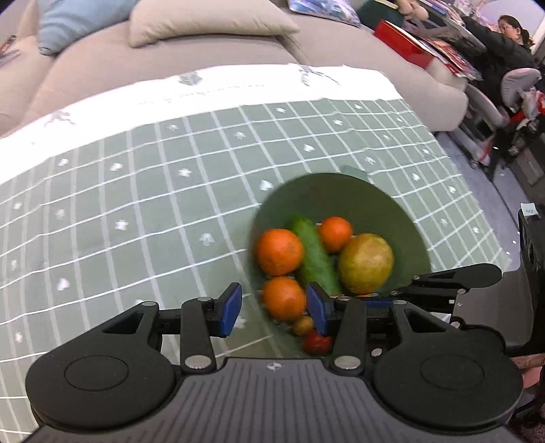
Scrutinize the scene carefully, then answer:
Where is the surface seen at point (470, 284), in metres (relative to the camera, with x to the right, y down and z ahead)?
(0.155, 0.045, 0.153)

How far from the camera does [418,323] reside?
0.08m

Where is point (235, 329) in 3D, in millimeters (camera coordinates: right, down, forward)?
(-39, 102, 238)

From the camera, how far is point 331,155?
376 millimetres

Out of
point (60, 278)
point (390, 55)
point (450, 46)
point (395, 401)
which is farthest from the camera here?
point (450, 46)

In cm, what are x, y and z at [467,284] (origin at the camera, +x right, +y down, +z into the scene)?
(15.3, 4.5, 15.5)

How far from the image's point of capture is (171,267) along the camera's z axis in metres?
0.25

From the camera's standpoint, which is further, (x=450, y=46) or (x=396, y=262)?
(x=450, y=46)

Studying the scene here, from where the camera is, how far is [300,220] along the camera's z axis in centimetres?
26.9

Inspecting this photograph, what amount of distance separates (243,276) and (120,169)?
221 mm

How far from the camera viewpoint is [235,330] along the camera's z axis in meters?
0.24

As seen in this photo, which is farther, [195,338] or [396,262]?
[396,262]

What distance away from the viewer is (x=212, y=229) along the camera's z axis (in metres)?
0.28

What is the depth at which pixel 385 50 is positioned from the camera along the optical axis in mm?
721

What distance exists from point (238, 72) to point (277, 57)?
0.469 feet

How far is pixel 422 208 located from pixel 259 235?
0.986ft

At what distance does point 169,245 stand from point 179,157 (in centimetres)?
12.9

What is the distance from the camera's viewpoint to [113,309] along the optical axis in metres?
0.22

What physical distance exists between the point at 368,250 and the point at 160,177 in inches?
10.35

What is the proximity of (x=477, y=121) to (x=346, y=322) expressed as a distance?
7.762 ft

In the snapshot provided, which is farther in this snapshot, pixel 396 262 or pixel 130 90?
pixel 130 90

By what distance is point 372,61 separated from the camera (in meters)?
0.63

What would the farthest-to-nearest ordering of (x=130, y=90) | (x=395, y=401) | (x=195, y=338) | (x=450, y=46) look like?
(x=450, y=46) → (x=130, y=90) → (x=195, y=338) → (x=395, y=401)
